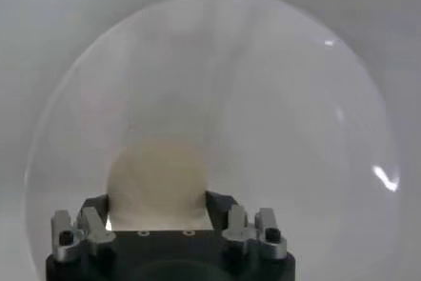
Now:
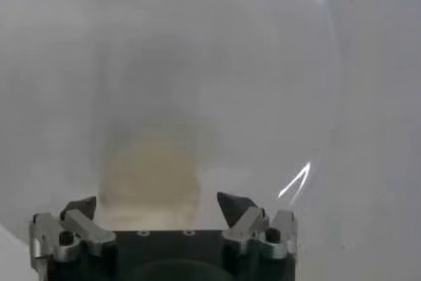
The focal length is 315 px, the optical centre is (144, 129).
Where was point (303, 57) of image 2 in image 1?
[361, 191]
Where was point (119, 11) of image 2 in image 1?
[194, 129]
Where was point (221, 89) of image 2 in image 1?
[276, 209]
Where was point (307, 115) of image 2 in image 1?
[357, 246]
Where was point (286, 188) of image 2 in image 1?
out of view
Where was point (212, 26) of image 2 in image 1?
[277, 150]
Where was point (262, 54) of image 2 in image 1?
[320, 181]
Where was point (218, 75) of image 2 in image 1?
[275, 196]
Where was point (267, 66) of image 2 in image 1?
[323, 193]
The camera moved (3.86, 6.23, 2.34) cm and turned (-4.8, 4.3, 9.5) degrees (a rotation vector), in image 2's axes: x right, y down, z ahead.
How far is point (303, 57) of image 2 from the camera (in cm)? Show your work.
Match in image 1: (361, 191)
Lens distortion: small
With the camera's turn undone = (361, 191) rotated by (4.8, -4.3, -9.5) degrees = (331, 129)
Shift in y = 129 − 57 = 72 px
Pixels from centre = 129 − 129 = 0 px
Depth = (focal length × move down − pixels from centre × move ahead) ÷ shift = (315 × 6.23 − 0 × 2.34) ÷ 72 = (1962.45 − 0) ÷ 72 = 1962.45 ÷ 72 = 27.3 cm
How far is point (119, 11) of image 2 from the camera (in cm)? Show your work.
Match in image 1: (194, 129)
Lens distortion: small
With the camera's turn undone = (194, 129) rotated by (4.8, -4.3, -9.5) degrees = (167, 96)
Shift in y = 96 − 11 = 85 px
Pixels from centre = 96 − 129 = -33 px
Depth = (focal length × move down − pixels from centre × move ahead) ÷ shift = (315 × 6.23 − (-33) × 2.34) ÷ 85 = (1962.45 − (-77.22)) ÷ 85 = 2039.67 ÷ 85 = 24.0 cm
